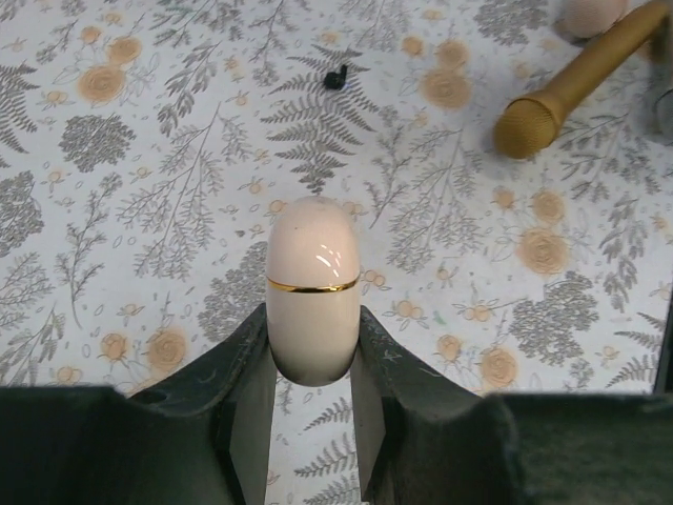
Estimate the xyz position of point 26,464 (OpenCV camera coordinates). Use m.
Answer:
(-0.021, 0.014, 0.029)

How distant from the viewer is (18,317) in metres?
0.328

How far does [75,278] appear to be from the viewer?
1.119ft

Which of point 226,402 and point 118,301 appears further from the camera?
point 118,301

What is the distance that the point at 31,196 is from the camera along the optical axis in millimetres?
360

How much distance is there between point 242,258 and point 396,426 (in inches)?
11.96

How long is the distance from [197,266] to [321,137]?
0.155 metres

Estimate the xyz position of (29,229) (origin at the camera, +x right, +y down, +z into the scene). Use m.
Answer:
(-0.246, -0.018, 0.351)

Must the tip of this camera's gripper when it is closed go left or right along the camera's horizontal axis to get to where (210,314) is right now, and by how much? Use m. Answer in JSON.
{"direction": "left", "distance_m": 0.088}

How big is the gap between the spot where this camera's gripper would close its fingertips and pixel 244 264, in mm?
217

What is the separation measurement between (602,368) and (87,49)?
519mm

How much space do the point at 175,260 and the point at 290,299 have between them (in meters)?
0.281

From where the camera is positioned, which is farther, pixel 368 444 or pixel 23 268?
pixel 23 268

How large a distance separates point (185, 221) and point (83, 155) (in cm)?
10.9

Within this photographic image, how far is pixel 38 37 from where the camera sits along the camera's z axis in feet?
1.344

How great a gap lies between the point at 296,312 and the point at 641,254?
39.1cm

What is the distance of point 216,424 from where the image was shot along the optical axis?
0.063 metres

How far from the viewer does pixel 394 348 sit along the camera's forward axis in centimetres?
10.4

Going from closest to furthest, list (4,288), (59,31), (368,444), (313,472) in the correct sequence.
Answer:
(368,444)
(313,472)
(4,288)
(59,31)

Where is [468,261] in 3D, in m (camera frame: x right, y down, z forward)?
(0.106, 0.007, 0.371)

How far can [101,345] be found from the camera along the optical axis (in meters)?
0.327

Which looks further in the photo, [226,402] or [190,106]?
[190,106]

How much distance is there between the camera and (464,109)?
41.8 cm

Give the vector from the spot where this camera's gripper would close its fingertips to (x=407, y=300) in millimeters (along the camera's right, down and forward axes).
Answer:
(63, 17, 208)

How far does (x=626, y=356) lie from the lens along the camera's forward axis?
356mm

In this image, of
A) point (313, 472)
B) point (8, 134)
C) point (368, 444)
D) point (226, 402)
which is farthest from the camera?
point (8, 134)

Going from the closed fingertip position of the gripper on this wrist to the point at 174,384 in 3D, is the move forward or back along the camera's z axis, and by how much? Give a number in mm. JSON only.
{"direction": "back", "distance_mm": 69}
